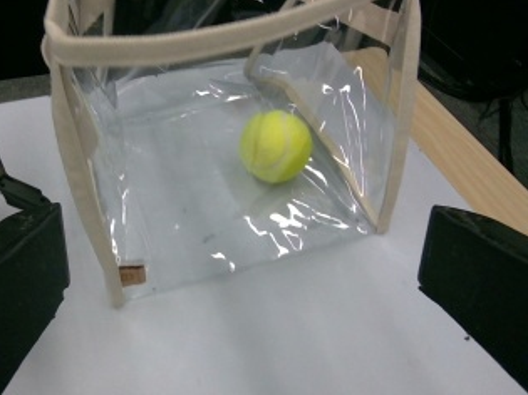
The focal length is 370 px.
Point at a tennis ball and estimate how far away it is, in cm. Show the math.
Position in the image: (275, 139)
Opposite edges: (258, 178), (290, 114)
Apparent size = sqrt((290 - 258)**2 + (178 - 114)**2) = 72 px
Real size ~ 6.5 cm
Distance from the camera = focal length * real size / apparent size = 370 * 6.5 / 72 = 33.4 cm
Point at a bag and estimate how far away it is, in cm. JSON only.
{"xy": [161, 139], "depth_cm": 38.9}
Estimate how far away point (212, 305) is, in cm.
29.2
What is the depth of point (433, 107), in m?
0.465
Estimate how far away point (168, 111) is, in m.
0.411
